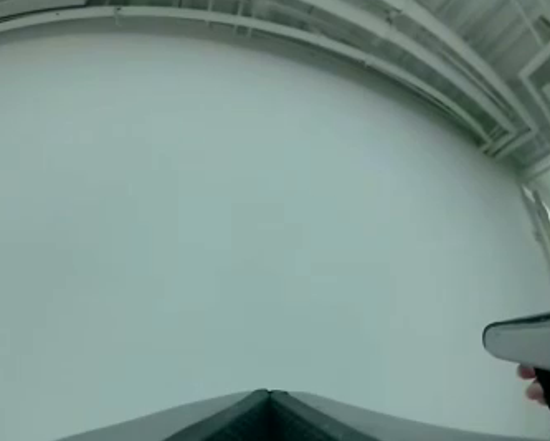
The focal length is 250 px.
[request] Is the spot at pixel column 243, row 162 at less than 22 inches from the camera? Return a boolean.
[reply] false
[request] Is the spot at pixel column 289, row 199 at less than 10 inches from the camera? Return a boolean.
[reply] false
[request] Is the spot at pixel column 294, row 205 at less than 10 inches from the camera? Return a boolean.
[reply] false
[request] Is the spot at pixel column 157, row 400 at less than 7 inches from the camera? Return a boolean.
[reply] false
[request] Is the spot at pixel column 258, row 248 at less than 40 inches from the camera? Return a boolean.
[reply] true
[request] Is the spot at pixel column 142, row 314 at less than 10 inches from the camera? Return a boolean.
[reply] false
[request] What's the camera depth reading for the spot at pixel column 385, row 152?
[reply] 42.4 inches
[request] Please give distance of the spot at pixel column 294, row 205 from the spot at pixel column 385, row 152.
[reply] 24.5 inches
